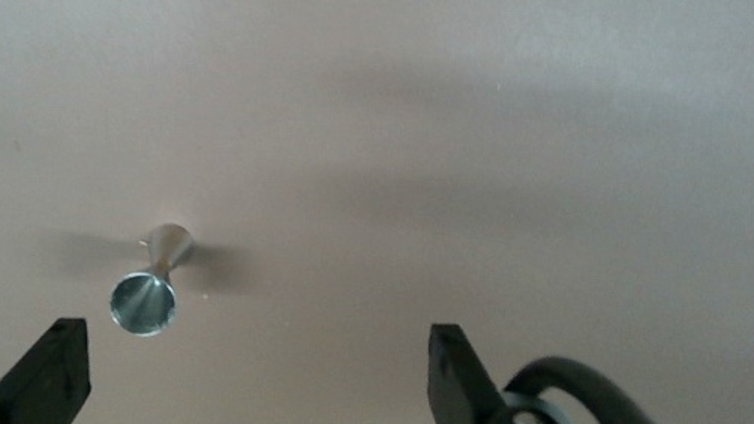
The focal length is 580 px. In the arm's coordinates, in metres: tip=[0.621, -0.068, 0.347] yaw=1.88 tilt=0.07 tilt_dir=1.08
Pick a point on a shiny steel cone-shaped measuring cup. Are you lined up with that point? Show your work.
Shiny steel cone-shaped measuring cup: pixel (143, 298)
Spot straight below the gripper: (264, 147)
Gap right in the picture: about -0.092 m
Gap up in the picture: about -0.094 m
Picture right, in the arm's axes = (cos(yaw), sin(yaw)) = (cos(1.88), sin(1.88)) = (-0.304, 0.953)
Picture up, in the arm's axes = (-sin(yaw), cos(yaw)) = (-0.953, -0.304)
Move = gap right * picture right + gap up * picture up = -0.092 * (-0.304, 0.953) + (-0.094) * (-0.953, -0.304) = (0.118, -0.059) m
Goal = tip + move = (0.621, -0.068) + (0.118, -0.059) = (0.739, -0.127) m
Distance to move = sqrt(0.118^2 + (-0.059)^2) = 0.132 m
Lined up (within 0.02 m)? 0.132 >= 0.02, so no
